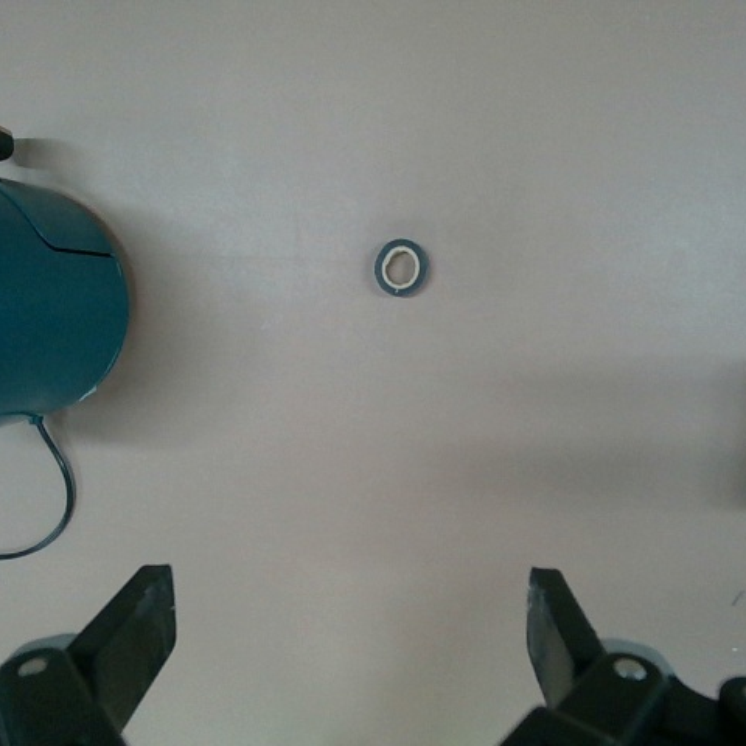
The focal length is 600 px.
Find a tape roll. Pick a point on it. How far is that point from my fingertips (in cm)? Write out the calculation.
Where the fingertips would meet: pixel (350, 607), depth ~ 16.4 cm
Tape roll: pixel (400, 247), depth ~ 58.6 cm
Ahead = object depth - fingertip depth = 58.6 - 16.4 = 42.2 cm
Right of the fingertips ~ 2.1 cm
Down from the fingertips ~ -19.0 cm
Distance = sqrt(ahead**2 + right**2 + down**2) = sqrt(42.2**2 + 2.1**2 + (-19.0)**2) = 46.3 cm
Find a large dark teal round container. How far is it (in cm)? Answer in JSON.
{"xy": [8, 299], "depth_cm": 42.2}
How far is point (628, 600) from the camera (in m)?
0.631
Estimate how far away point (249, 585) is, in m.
0.643
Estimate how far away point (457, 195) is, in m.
0.583
